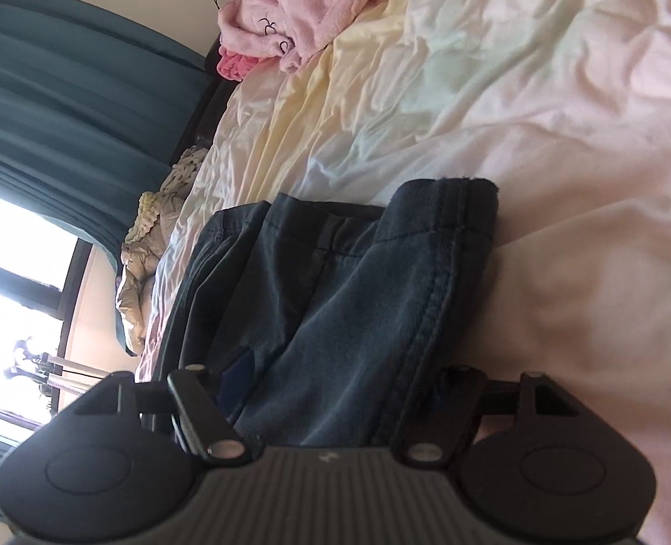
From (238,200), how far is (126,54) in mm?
1713

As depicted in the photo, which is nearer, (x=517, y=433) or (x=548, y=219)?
(x=517, y=433)

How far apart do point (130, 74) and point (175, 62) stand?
27.4 cm

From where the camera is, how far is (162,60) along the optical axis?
1426 millimetres

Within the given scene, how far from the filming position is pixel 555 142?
126 mm

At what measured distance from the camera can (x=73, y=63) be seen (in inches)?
43.39

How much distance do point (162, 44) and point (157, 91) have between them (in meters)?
0.308

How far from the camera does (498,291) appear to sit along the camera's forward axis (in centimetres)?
12.5

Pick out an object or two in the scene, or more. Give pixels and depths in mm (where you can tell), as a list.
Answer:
- bed (537,139): 136 mm
- trousers (357,289)

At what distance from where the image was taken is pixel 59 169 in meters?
1.164

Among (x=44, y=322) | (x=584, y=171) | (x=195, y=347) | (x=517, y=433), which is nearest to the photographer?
(x=517, y=433)

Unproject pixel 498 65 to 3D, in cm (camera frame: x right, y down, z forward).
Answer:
(10.1, -12.7, 16.1)

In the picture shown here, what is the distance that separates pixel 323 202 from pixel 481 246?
0.162 m

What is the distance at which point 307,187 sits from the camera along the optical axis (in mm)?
295

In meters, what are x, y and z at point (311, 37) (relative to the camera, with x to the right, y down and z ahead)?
(-0.031, -0.333, 0.395)

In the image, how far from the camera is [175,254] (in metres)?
0.555

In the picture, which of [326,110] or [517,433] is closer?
[517,433]

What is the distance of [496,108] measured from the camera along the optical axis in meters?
0.161
